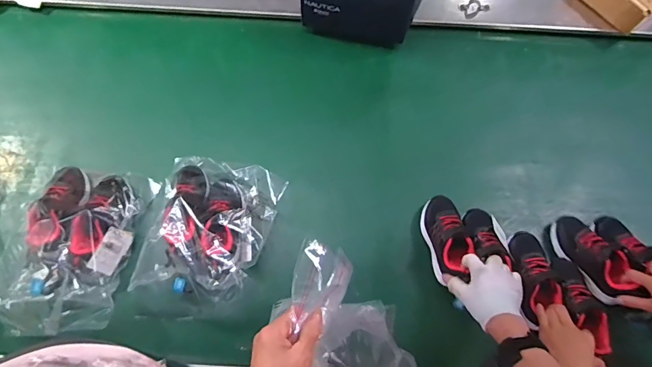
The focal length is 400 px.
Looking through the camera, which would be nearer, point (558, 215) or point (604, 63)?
point (558, 215)

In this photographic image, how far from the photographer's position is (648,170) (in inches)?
34.45

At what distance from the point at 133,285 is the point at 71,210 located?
179 mm

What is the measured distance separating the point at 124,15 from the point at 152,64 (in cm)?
14.1

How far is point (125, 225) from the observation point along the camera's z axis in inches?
29.45

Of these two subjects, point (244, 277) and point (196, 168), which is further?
point (196, 168)

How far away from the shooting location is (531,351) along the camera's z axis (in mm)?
524

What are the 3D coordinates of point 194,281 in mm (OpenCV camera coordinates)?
(-224, 167, 687)

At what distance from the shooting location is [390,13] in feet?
2.829

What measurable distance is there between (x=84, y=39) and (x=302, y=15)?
1.670 feet

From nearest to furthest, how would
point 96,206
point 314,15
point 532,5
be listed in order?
point 96,206
point 314,15
point 532,5

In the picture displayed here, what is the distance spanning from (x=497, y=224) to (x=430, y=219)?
14.6 cm

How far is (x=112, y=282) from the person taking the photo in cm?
70.3

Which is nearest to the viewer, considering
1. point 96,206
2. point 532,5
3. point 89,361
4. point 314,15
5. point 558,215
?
point 89,361

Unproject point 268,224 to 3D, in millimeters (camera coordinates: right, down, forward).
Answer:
(-107, 77, 754)

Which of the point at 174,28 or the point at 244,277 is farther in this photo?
the point at 174,28

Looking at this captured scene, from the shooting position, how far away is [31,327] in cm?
66.7

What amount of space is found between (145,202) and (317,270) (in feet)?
1.556

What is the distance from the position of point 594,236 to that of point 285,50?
75.5 cm

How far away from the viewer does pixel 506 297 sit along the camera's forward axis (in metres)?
0.629

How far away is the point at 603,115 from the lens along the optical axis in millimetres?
932

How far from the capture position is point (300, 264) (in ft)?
1.537

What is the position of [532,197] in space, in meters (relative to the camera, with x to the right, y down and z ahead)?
(0.429, 0.029, 0.837)
